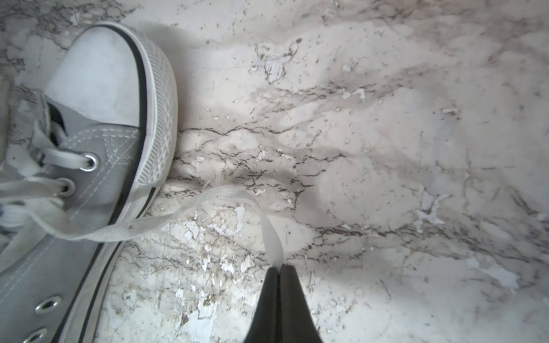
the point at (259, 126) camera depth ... 0.141 m
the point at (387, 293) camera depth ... 0.128 m
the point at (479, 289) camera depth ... 0.123 m
